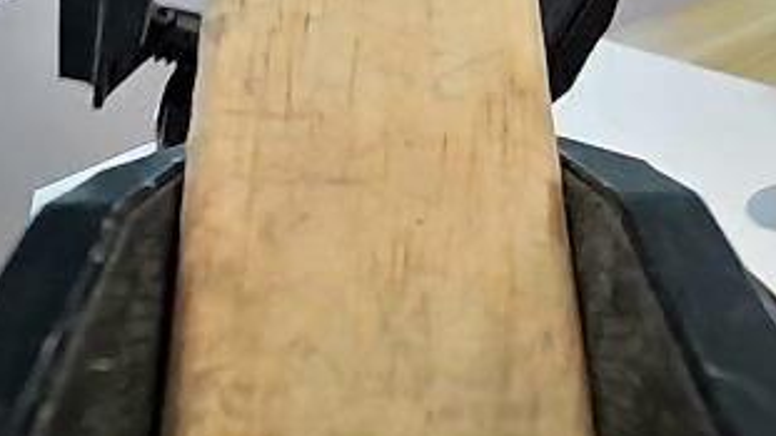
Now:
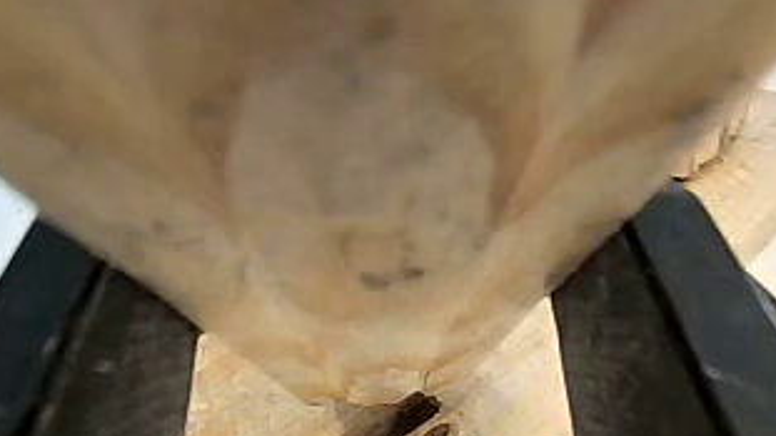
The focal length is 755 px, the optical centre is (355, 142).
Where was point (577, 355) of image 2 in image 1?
on the gripper
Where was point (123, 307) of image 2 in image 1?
on the gripper
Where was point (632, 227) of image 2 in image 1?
on the gripper
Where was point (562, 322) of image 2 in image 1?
on the gripper
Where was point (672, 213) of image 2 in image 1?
on the gripper
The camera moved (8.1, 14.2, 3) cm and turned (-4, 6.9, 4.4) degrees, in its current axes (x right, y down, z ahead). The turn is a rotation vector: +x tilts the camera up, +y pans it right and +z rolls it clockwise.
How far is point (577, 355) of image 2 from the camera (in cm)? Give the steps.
Match in image 1: it moves with the camera, so can't triangulate
Depth by eye ~ 7.8 cm
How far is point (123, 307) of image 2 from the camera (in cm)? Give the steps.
Match in image 1: it moves with the camera, so can't triangulate
Depth by eye ~ 6.5 cm
